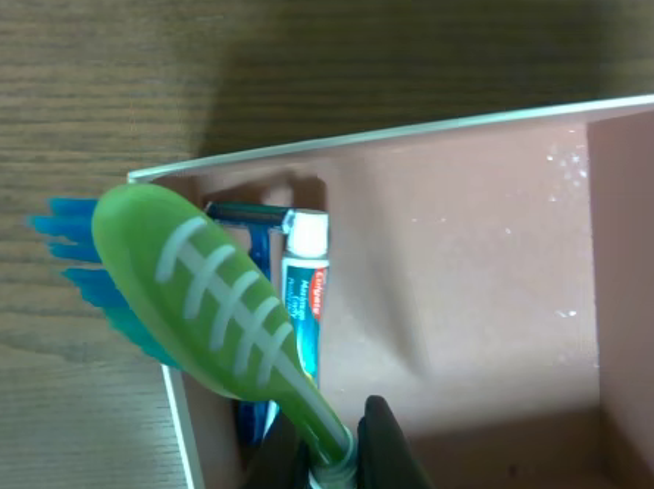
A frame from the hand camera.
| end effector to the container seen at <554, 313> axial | 133 mm |
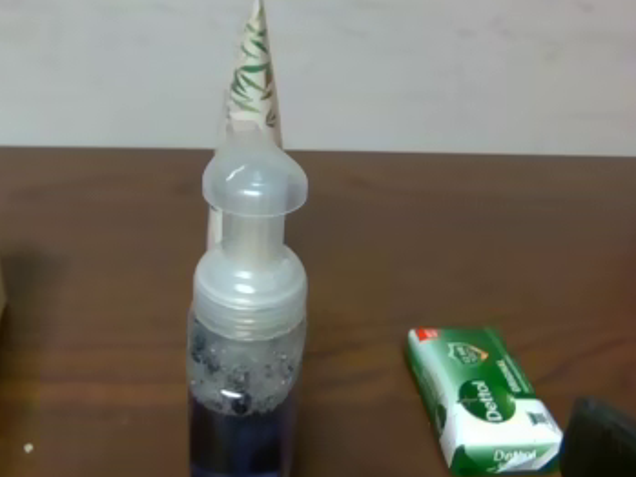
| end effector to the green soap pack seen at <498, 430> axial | 144 mm |
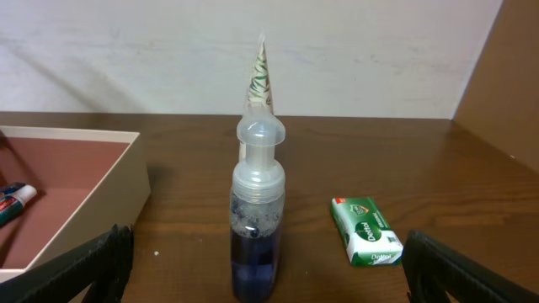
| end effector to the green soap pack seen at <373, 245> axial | 144 mm |
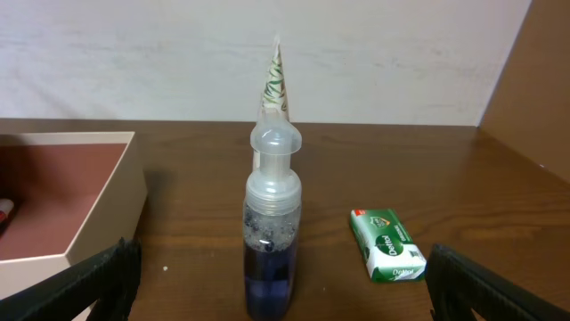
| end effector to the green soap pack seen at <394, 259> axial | 144 mm |
